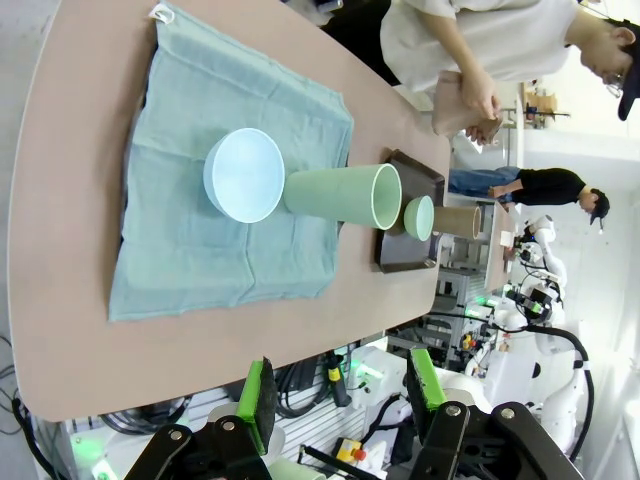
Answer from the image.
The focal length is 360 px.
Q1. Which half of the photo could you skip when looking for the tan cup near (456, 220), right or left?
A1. Left

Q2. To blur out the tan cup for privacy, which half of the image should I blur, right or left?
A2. Right

